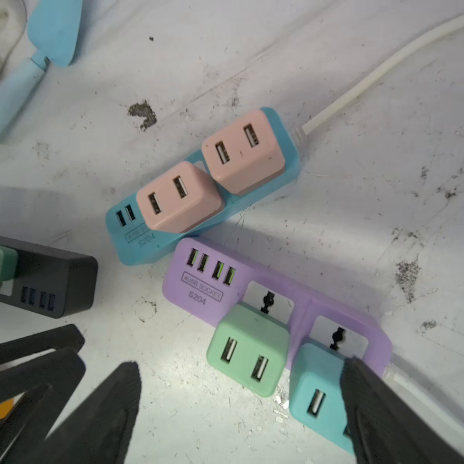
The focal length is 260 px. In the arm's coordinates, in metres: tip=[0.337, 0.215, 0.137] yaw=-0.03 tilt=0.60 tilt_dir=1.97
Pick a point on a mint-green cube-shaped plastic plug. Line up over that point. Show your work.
Mint-green cube-shaped plastic plug: pixel (248, 349)
Going straight down, the gripper lands at: (261, 328)
Gap right in the picture ≈ -0.005 m
Gap up in the picture ≈ -0.007 m
Picture right, in the arm's axes = (cos(yaw), sin(yaw)) = (cos(-0.03), sin(-0.03)) = (1.000, -0.030)
Picture up, in the arm's axes = (-sin(yaw), cos(yaw)) = (0.030, 1.000)
Move = gap right · picture right + gap up · picture up = -0.005 · (1.000, -0.030) + (-0.007) · (0.030, 1.000) = (-0.005, -0.007) m
Goal = tip + move = (0.337, 0.215) + (-0.005, -0.007) = (0.332, 0.208) m
Length of the move = √((-0.005)² + (-0.007)²) = 0.009 m
Already lined up (within 0.02 m)? 0.009 < 0.02, so yes
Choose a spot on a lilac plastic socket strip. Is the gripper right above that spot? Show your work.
Lilac plastic socket strip: pixel (212, 289)
Going straight down, the gripper lands at: (261, 328)
Gap right in the picture ≈ -0.042 m
Gap up in the picture ≈ 0.014 m
Picture right, in the arm's axes = (cos(yaw), sin(yaw)) = (cos(-0.03), sin(-0.03)) = (1.000, -0.030)
Picture up, in the arm's axes = (-sin(yaw), cos(yaw)) = (0.030, 1.000)
Move = gap right · picture right + gap up · picture up = -0.042 · (1.000, -0.030) + 0.014 · (0.030, 1.000) = (-0.042, 0.015) m
Goal = tip + move = (0.337, 0.215) + (-0.042, 0.015) = (0.295, 0.230) m
Length of the move = √((-0.042)² + 0.015²) = 0.045 m
Lined up (within 0.02 m)? 0.045 ≥ 0.02, so no
